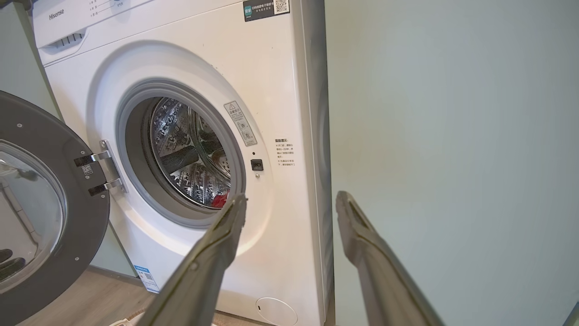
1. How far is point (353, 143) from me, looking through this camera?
Maybe 0.34 m.
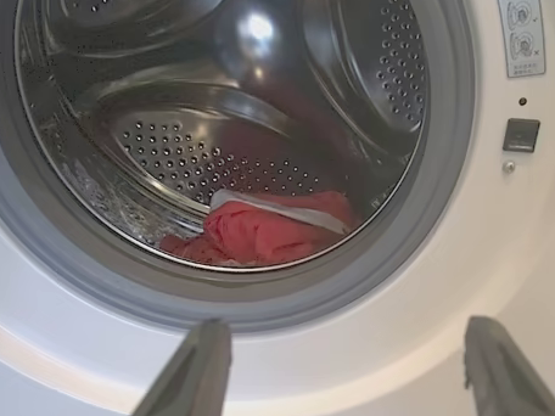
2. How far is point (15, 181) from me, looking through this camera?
Maybe 0.43 m.
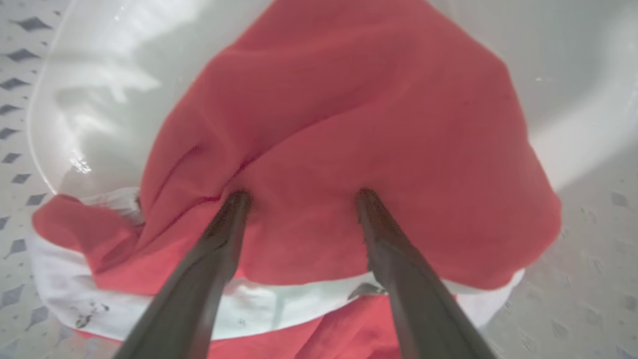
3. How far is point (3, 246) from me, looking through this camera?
Maybe 0.11 m.
